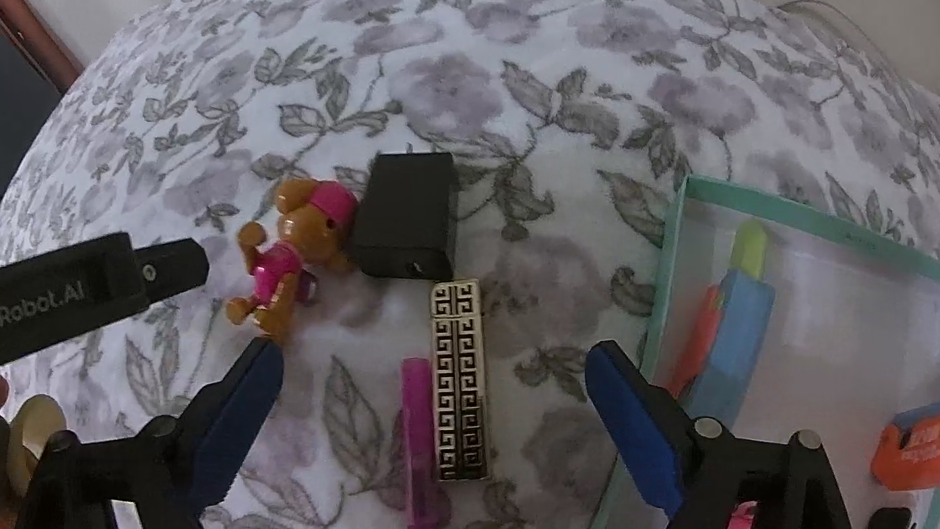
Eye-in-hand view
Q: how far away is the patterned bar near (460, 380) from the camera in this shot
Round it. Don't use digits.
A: Fourteen centimetres.
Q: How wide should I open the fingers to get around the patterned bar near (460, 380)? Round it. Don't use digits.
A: Two centimetres.
